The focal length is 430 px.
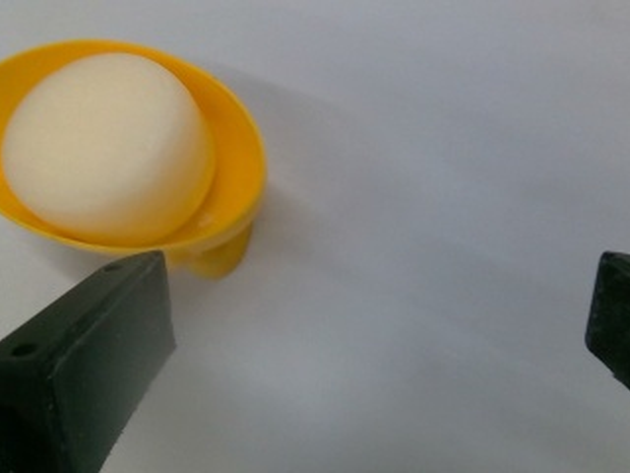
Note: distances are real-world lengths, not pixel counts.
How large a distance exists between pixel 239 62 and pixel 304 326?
0.467 feet

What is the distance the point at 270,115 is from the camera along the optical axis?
211 millimetres

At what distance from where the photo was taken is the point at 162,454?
0.549ft

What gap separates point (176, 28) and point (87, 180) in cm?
14.3

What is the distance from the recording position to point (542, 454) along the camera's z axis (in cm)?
14.5

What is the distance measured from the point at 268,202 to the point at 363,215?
4.4 cm

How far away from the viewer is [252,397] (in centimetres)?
16.9

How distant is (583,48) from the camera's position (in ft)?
0.635

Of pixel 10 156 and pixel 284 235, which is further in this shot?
pixel 284 235

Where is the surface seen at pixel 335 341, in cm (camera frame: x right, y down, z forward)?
(0.8, 4.2, 17.0)

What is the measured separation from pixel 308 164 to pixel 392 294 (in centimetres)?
7.2

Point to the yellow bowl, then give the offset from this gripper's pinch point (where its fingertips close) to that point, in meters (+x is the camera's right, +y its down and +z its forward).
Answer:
(243,168), offset (-0.042, -0.032, 0.051)

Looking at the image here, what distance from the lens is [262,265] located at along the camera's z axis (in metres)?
0.186

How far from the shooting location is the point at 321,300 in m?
0.177

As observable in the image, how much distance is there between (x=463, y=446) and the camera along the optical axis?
15.0 cm

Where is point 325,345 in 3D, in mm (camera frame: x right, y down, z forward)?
(5, 43, 170)

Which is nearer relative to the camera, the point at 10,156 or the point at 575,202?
the point at 10,156
